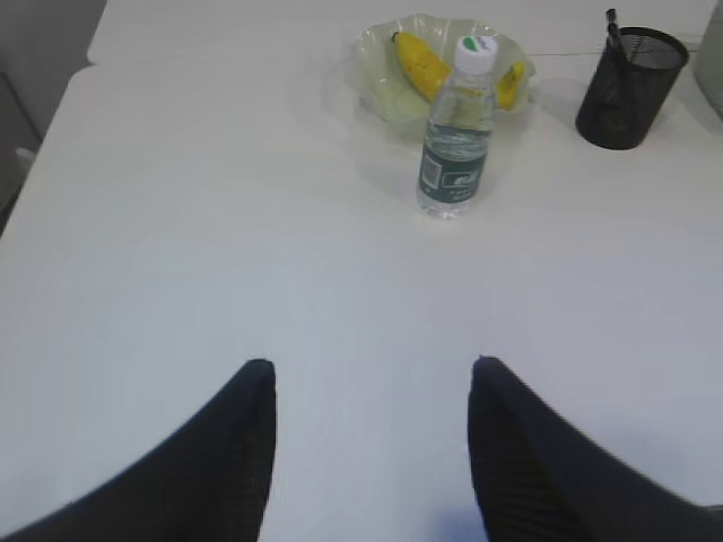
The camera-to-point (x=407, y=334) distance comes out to 0.470 meters.
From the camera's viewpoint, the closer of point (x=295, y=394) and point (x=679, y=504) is point (x=679, y=504).
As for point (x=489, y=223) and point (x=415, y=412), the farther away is point (x=489, y=223).
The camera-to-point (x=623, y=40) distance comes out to 0.602 meters.
